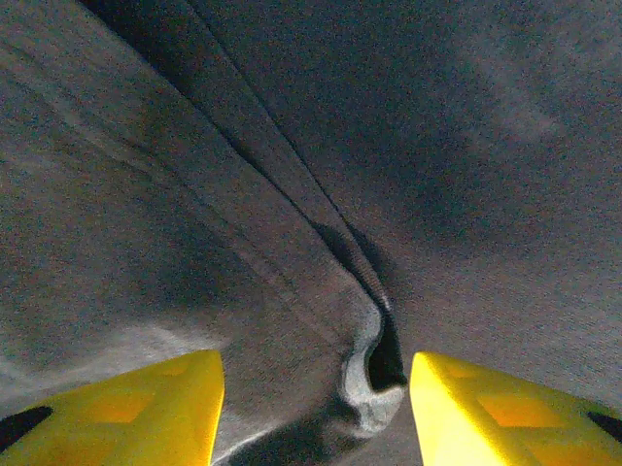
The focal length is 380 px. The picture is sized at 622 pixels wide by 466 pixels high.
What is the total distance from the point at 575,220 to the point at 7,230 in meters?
0.158

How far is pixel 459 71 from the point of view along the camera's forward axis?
9.5 cm

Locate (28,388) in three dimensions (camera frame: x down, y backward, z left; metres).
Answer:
(0.048, -0.114, 0.086)

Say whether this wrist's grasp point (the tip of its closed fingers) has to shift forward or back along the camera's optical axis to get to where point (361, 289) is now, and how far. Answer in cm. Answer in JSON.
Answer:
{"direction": "forward", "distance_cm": 2.0}

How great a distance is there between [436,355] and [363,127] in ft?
0.197

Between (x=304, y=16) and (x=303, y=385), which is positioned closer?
(x=304, y=16)

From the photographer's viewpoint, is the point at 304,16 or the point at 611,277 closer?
the point at 304,16

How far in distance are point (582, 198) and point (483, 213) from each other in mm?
27

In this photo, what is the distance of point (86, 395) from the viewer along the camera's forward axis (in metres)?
0.067

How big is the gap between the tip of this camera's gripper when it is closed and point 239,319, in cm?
3.1

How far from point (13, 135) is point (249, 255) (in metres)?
0.068

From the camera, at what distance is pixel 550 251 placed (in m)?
0.111

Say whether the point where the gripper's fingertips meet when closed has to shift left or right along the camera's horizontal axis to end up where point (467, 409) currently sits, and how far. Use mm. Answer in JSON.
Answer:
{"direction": "right", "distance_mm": 25}

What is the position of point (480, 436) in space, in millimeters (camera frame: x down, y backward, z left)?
(31, -57, -26)

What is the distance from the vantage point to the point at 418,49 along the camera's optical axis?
0.093 m

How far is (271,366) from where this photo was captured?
0.117 m

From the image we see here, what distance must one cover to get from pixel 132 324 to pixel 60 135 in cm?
5.5

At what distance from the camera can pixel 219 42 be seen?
9.5 cm

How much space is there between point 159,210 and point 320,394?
0.076 metres

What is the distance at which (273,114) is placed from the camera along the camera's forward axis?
101 mm

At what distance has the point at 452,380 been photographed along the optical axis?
0.074 meters

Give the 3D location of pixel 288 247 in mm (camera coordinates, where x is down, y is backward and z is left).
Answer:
(4, -110, 7)

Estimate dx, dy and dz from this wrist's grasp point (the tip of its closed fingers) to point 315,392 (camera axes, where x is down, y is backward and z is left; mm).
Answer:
(18, -29, 0)

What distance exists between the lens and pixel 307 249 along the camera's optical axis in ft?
0.363
